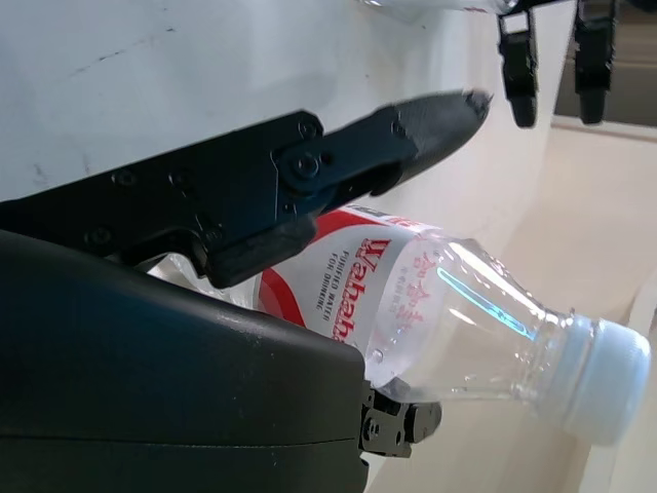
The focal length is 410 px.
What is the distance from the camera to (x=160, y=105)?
0.16 meters

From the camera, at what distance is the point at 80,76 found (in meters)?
0.13

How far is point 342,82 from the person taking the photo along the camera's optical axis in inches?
9.52

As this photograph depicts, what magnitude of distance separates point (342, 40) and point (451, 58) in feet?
0.53

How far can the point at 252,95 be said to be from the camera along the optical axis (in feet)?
0.62

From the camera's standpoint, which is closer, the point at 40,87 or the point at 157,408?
the point at 157,408

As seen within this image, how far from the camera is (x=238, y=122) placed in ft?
0.62

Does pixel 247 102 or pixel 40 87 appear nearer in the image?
pixel 40 87

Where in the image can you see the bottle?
[411, 307]

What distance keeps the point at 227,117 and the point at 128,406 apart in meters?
0.15

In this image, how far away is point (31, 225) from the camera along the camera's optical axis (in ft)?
0.20

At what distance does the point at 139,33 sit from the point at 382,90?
0.572 feet

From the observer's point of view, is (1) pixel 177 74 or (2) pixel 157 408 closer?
(2) pixel 157 408

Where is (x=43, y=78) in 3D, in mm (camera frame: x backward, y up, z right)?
(-124, 52, -91)

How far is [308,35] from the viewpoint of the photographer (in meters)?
0.21

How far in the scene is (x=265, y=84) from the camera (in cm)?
19.5

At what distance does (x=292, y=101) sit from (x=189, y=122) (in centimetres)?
6.4

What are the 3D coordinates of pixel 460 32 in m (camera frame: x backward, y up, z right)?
(-0.347, 0.187, 0.107)
